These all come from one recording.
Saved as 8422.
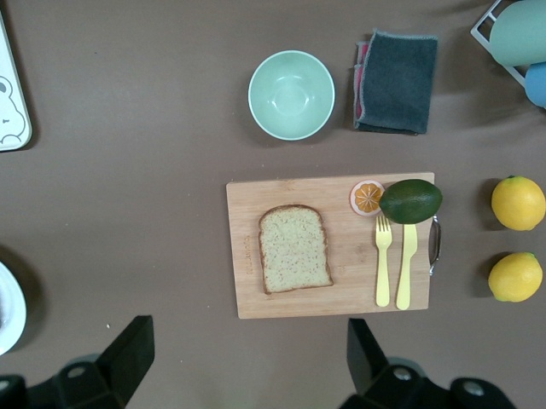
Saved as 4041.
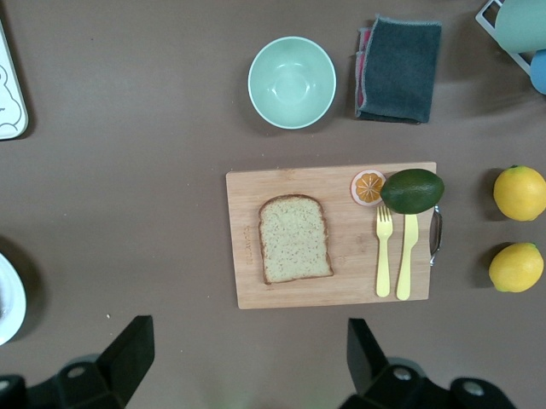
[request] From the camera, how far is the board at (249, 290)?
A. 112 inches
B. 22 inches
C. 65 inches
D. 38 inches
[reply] B
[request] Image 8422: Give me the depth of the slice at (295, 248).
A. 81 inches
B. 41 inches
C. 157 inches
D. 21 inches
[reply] D
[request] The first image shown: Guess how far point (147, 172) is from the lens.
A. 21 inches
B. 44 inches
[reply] A
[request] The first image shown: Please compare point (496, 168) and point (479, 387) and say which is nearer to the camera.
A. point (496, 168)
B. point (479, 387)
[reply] B
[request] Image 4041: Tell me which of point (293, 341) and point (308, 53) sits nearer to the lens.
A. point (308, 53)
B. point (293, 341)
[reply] A
